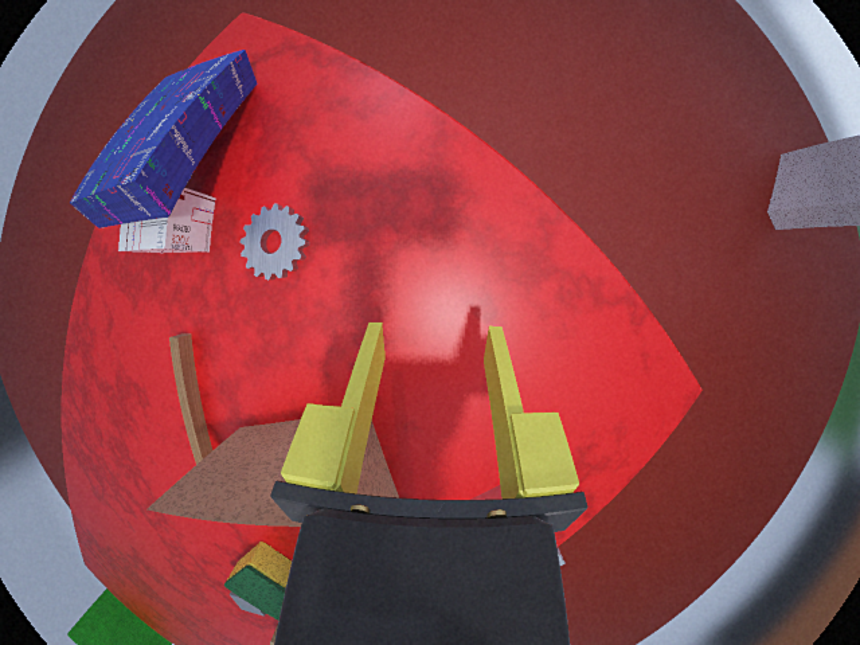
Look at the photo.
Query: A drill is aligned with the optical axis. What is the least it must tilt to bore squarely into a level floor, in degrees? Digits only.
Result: 8
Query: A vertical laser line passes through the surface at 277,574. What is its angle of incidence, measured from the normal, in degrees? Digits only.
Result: 89
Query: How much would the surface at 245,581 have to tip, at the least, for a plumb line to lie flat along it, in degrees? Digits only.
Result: 89
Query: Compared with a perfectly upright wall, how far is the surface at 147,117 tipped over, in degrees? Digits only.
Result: 64
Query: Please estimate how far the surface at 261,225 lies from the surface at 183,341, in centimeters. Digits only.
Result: 10.2
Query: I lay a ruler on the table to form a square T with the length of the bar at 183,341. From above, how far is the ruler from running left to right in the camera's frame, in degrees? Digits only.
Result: 3
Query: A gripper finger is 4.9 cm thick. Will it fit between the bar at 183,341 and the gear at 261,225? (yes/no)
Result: yes
